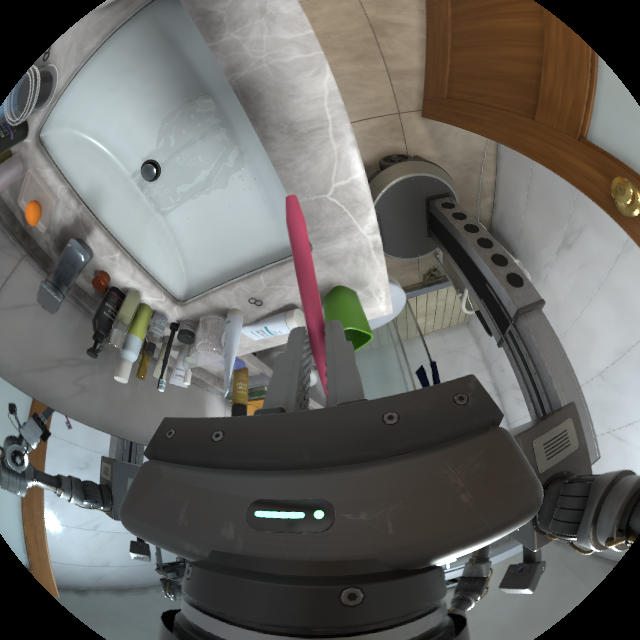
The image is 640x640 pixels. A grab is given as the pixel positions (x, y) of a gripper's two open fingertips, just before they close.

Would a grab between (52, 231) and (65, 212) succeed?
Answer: No

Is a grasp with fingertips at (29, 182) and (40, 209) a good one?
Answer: No

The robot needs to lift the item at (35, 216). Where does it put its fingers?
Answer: [[34, 193], [45, 220]]

